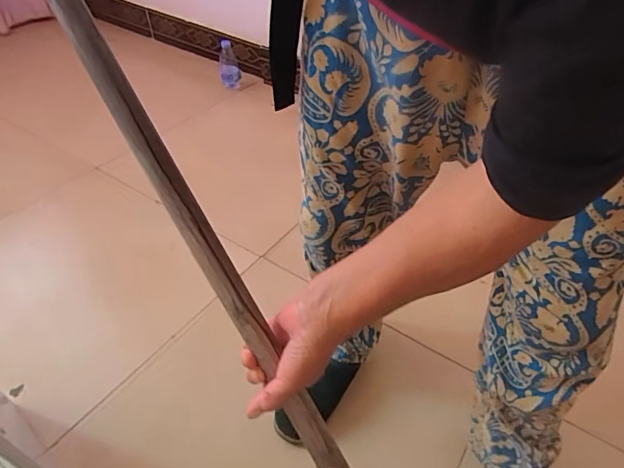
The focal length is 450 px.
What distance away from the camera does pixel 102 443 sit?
0.798 metres

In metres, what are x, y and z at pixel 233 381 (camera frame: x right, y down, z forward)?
(-0.150, 0.293, 0.902)

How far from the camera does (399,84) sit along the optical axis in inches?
15.83

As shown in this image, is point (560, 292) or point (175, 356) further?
point (175, 356)

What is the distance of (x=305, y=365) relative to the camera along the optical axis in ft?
1.291

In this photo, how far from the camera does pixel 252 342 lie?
1.413ft

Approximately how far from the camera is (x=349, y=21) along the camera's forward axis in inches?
16.45

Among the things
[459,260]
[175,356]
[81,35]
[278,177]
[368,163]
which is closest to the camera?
[459,260]

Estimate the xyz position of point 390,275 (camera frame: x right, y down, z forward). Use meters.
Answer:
(0.062, 0.033, 0.343)

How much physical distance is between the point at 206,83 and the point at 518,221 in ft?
6.088

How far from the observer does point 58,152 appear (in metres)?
2.016

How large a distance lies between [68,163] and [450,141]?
198.9cm

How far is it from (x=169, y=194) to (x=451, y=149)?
0.276 m

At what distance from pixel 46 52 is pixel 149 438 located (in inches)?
73.78

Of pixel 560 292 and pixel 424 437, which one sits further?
pixel 424 437

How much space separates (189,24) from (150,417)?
153.6cm

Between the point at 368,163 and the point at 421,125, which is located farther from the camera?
the point at 368,163

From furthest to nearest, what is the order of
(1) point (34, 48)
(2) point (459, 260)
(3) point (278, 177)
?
(1) point (34, 48)
(3) point (278, 177)
(2) point (459, 260)

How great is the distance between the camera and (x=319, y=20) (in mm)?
441

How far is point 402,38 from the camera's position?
374 millimetres

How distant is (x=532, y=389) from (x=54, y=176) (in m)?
1.976

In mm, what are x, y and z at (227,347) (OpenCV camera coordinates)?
(-169, 233, 936)

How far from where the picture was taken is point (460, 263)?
1.048 ft
